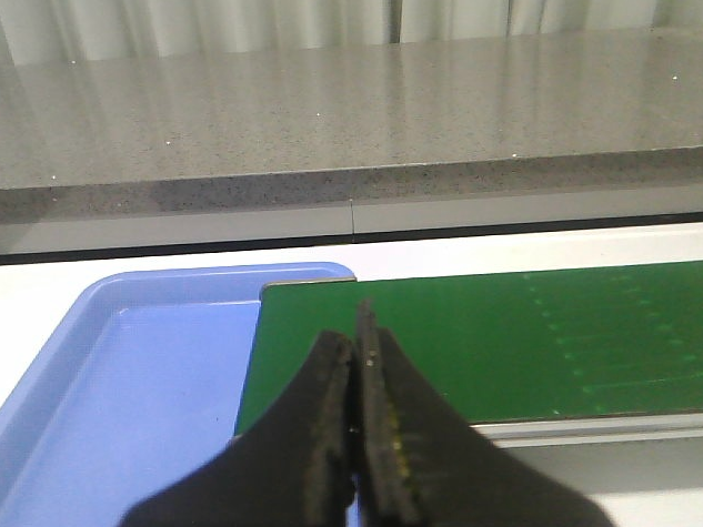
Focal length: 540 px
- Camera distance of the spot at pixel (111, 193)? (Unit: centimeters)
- 58.5 centimeters.
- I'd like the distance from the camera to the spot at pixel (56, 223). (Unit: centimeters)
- 60.6 centimeters.
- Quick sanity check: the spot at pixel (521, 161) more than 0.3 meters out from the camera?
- Yes.
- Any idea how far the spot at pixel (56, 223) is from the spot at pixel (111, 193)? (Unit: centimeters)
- 7.9 centimeters.
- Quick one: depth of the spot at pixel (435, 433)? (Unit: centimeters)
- 7.8 centimeters.
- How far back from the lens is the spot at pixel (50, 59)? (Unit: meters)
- 1.100 meters.
